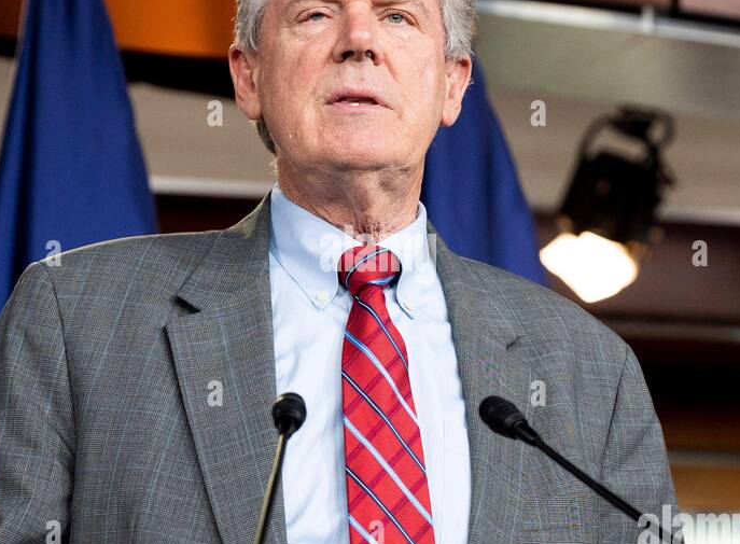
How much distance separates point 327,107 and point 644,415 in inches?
21.9

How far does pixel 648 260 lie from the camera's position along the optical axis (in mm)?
6056

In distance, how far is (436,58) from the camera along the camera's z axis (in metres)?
2.12

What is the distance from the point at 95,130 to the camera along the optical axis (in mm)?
3228

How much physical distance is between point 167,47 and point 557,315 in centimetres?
199

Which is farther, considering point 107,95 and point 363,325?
point 107,95

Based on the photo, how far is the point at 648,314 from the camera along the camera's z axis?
6.15 m

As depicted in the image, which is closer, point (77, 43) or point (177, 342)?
point (177, 342)

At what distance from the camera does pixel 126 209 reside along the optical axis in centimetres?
321

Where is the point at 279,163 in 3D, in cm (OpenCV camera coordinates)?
(-12, -14, 210)

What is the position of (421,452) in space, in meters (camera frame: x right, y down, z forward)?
(0.06, 0.20, 1.81)

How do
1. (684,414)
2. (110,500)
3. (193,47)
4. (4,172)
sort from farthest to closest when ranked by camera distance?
(684,414)
(193,47)
(4,172)
(110,500)

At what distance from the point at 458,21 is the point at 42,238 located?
117 cm

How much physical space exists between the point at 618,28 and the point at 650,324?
2.40m

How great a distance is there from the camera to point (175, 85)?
4.08m

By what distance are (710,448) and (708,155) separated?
166cm

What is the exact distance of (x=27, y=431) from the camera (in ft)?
5.86

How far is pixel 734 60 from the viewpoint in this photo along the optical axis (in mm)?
4148

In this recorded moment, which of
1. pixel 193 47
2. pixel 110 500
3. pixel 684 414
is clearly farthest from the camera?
pixel 684 414

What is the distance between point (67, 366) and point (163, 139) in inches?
142

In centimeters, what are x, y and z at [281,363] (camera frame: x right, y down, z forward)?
(-10, 11, 190)

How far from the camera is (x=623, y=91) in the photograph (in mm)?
4344

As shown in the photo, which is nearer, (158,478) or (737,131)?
(158,478)
